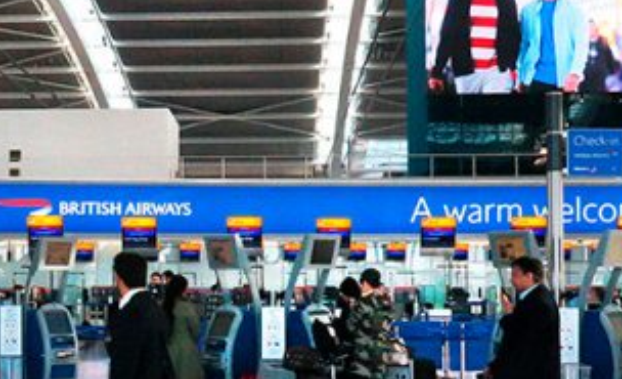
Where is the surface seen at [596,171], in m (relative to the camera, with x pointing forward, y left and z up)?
(23.39, -4.61, 0.30)

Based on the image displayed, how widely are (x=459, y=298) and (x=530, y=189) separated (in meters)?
4.90

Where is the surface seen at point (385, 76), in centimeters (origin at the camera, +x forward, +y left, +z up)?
(5210, -269, 406)

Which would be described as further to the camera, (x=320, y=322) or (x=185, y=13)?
(x=185, y=13)

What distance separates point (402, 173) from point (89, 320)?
8818 millimetres

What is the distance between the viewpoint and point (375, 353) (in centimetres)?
1126

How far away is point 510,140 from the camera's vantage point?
34.5m

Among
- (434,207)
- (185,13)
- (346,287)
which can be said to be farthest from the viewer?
(185,13)

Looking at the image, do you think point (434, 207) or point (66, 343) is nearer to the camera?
point (66, 343)

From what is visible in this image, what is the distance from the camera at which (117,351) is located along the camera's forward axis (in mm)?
6157

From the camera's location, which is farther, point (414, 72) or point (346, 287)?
point (414, 72)

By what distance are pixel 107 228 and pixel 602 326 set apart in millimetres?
19511

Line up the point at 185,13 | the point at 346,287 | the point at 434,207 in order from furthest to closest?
the point at 185,13 > the point at 434,207 > the point at 346,287

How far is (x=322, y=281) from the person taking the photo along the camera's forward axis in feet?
45.6

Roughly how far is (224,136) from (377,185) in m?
28.0

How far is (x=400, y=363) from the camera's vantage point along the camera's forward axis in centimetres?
1212

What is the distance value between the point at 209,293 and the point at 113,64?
20279 millimetres

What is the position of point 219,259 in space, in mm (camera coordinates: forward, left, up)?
(14278, 909, -694)

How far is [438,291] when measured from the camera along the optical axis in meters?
33.9

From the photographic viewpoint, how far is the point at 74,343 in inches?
537

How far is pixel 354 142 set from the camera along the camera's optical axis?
63.2 metres

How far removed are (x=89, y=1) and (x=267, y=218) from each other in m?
13.6

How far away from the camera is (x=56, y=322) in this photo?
44.7ft
